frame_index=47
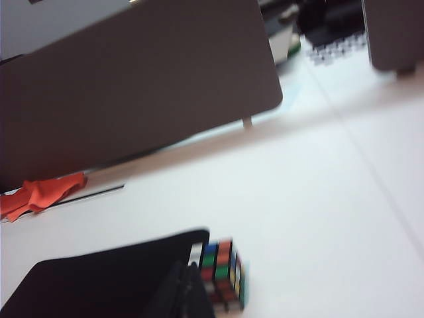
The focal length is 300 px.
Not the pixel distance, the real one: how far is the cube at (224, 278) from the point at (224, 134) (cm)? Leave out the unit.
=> 50.8
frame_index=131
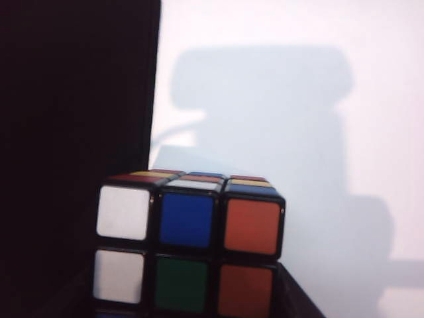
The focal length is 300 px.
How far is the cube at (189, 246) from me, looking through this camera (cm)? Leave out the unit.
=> 8.9
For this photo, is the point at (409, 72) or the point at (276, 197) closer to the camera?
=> point at (276, 197)
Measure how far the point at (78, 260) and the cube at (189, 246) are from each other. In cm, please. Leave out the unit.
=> 8.9
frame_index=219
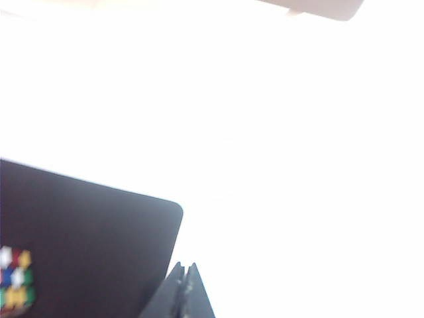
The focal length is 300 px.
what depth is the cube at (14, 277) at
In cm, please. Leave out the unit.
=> 31.9
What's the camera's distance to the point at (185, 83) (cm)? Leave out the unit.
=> 46.3
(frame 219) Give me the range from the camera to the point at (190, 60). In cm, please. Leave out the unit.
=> 48.1
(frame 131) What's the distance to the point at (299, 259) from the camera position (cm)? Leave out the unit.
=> 14.5
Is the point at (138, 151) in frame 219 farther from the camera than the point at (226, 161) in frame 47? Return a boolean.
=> false
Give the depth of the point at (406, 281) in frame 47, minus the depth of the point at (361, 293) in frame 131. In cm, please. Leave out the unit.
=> 17.5
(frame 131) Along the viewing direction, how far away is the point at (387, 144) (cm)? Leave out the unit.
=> 14.0
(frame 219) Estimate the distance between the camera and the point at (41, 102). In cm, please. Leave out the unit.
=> 43.5
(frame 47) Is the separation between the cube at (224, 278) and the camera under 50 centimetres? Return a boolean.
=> true
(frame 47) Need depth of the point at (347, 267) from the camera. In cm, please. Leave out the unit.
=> 35.6
